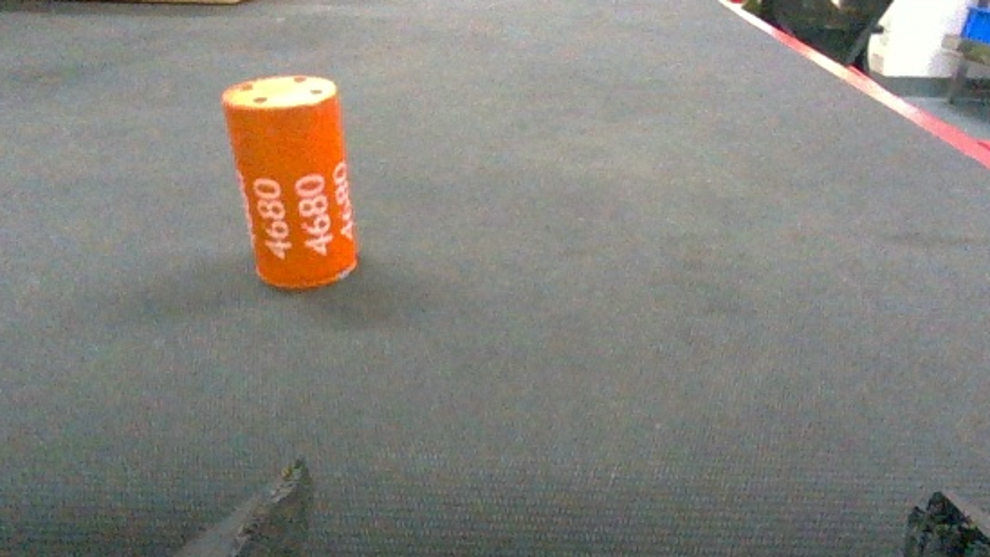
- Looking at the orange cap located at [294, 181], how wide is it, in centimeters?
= 4.5
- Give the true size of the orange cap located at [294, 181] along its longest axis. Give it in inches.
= 3.6
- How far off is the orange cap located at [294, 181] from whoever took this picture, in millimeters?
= 298
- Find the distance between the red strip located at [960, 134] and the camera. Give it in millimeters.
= 556
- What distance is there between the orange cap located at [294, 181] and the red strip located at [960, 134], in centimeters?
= 51.2
